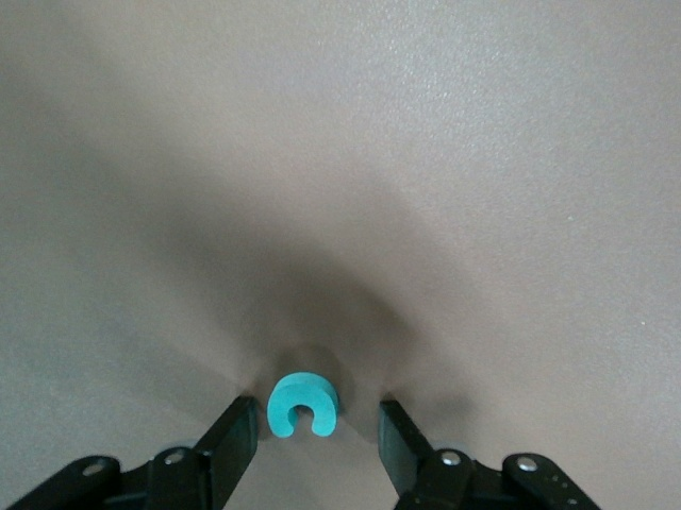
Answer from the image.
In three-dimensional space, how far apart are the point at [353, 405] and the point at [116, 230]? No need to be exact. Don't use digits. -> Ten centimetres.
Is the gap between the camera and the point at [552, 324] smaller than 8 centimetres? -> No.
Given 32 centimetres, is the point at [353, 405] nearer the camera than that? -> Yes.
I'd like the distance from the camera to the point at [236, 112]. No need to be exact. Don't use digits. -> Thirteen centimetres.
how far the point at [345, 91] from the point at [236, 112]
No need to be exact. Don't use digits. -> Three centimetres.
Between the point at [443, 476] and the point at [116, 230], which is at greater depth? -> The point at [116, 230].
